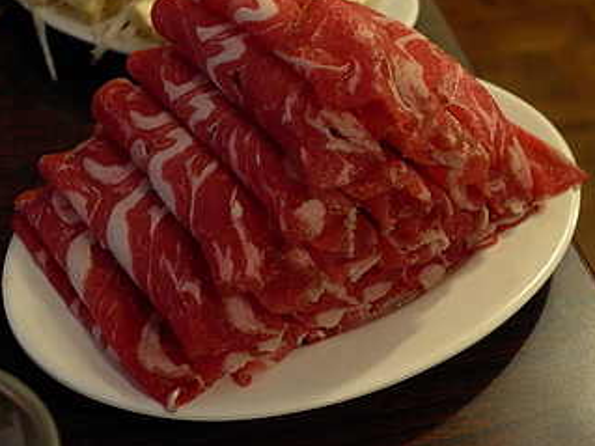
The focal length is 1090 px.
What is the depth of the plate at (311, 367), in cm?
49.2
